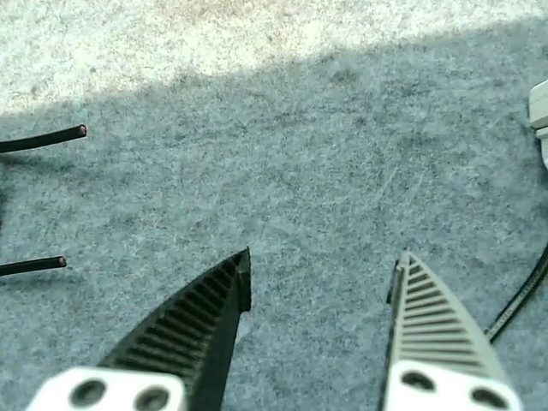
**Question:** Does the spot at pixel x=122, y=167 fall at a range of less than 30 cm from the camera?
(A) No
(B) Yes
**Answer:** B

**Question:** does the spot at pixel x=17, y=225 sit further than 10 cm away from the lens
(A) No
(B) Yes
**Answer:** B

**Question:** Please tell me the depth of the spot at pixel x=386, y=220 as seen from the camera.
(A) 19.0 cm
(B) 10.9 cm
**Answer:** A

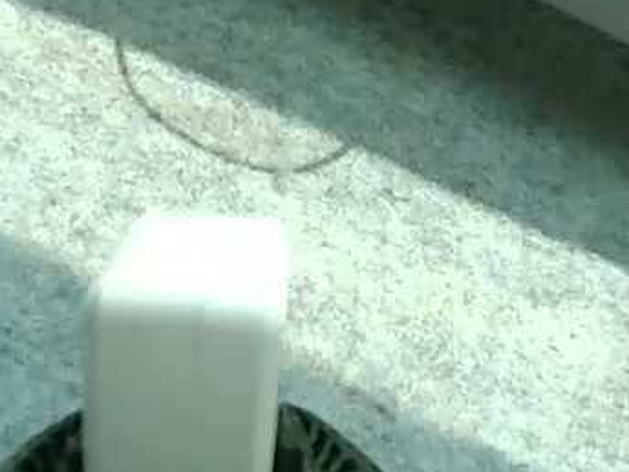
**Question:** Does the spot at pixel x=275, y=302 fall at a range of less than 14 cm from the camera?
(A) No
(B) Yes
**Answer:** B

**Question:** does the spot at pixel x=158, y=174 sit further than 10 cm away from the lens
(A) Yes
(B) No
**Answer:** A

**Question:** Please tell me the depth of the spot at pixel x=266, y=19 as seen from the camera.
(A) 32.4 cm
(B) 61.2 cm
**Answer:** A

